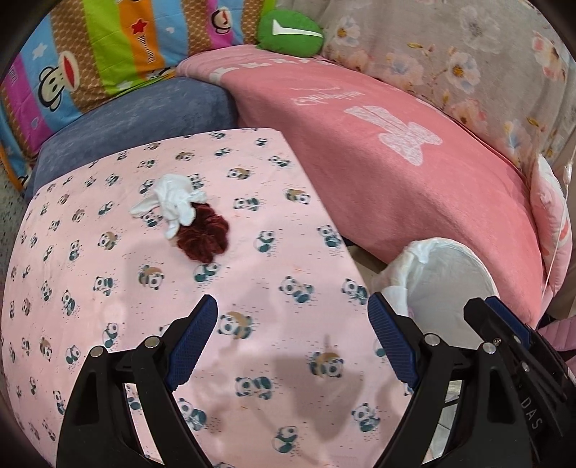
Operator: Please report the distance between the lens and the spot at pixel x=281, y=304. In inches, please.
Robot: That's 8.8 in.
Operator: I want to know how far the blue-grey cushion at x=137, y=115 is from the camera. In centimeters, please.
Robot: 45.5 cm, roughly.
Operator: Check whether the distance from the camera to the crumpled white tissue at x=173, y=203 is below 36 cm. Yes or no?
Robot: yes
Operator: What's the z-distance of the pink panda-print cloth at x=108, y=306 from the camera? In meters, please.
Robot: Its depth is about 0.181 m.
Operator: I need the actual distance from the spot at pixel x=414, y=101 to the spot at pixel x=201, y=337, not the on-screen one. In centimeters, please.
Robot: That's roughly 96.2 cm.
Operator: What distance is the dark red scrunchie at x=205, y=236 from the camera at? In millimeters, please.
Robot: Its depth is about 232 mm.
